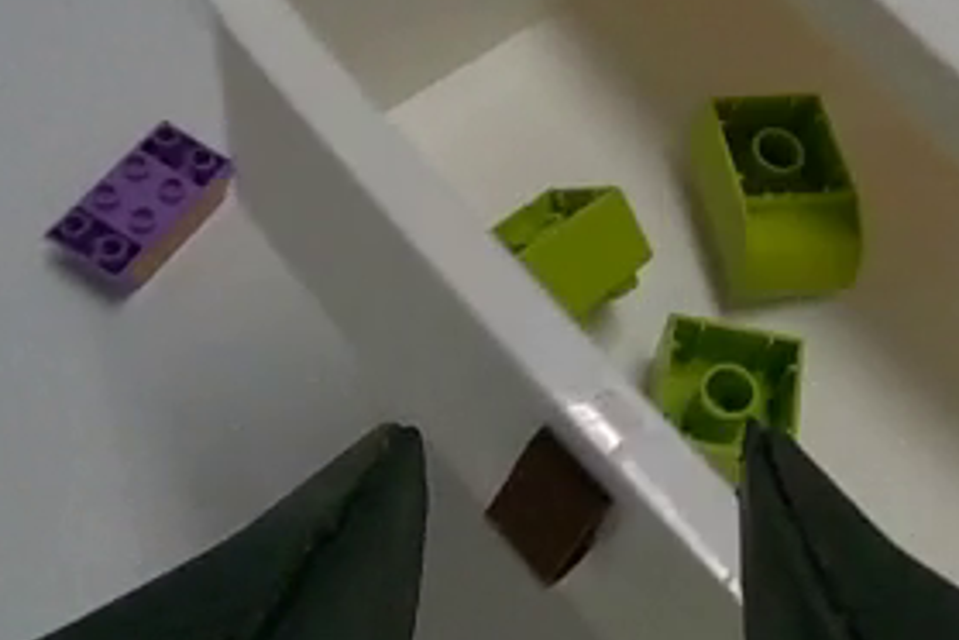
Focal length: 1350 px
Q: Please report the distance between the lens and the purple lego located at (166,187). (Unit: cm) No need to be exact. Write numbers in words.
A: Forty-eight centimetres.
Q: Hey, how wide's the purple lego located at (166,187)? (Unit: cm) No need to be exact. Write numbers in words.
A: Four centimetres.
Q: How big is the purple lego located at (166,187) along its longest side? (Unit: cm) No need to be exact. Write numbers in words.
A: Six centimetres.
